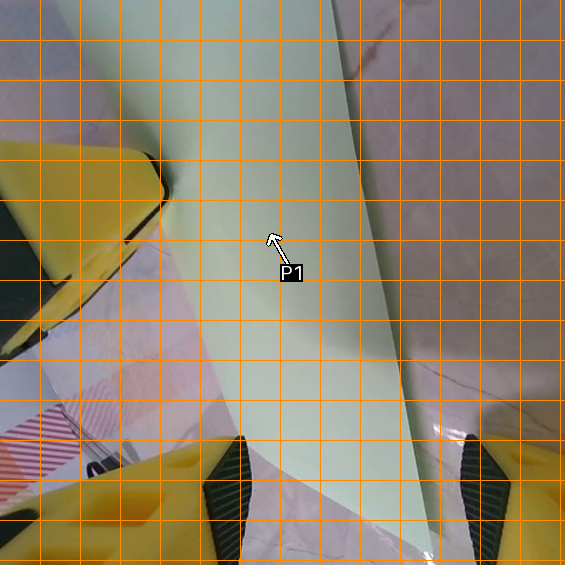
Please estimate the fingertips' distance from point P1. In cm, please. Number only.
5.5
